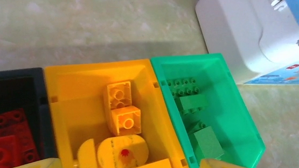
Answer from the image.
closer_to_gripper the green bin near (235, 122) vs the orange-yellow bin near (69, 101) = orange-yellow bin
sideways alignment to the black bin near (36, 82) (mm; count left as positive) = 88
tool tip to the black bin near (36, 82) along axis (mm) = 106
